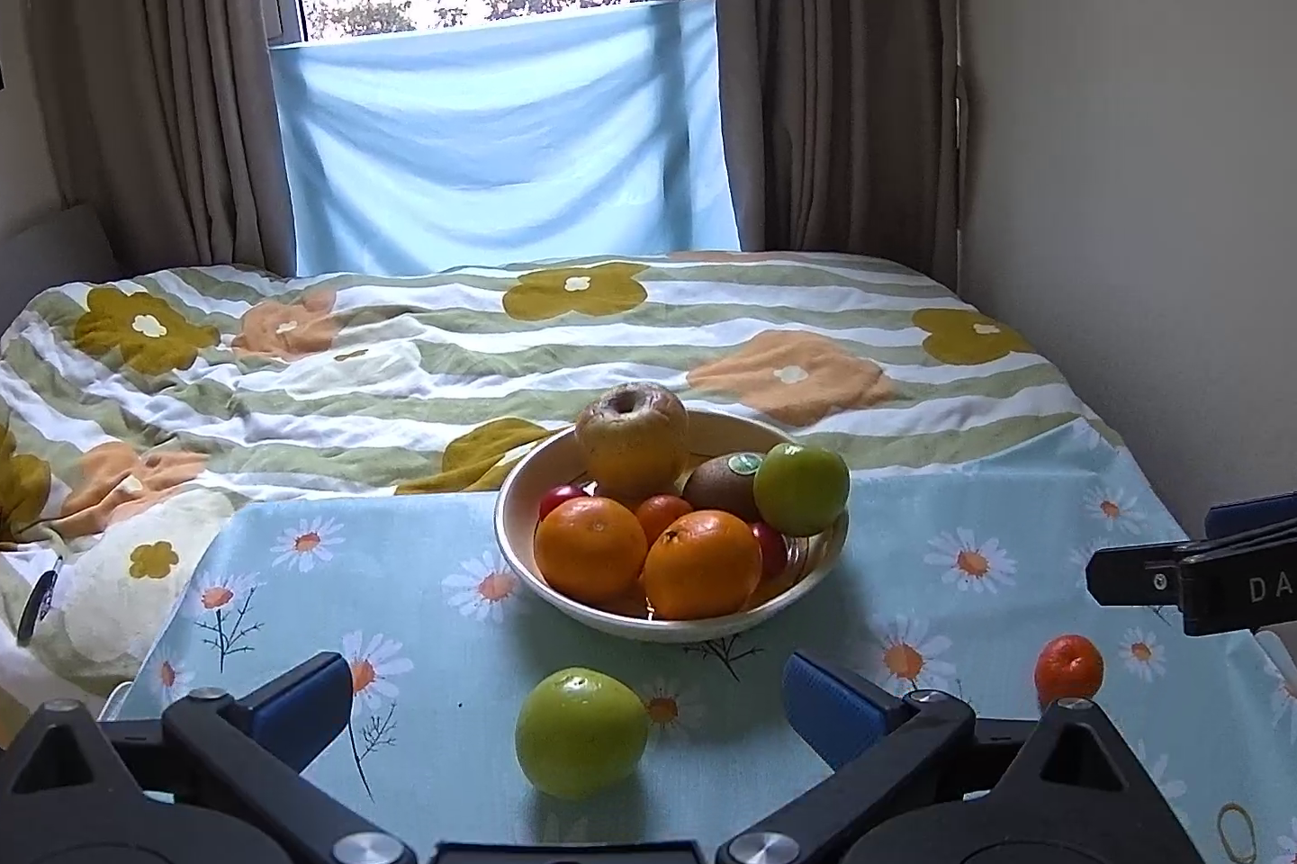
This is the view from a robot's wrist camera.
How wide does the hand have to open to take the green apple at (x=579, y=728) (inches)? 2.1 in
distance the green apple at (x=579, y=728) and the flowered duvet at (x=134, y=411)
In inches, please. 42.2 in
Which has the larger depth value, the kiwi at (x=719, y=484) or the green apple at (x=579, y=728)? The kiwi
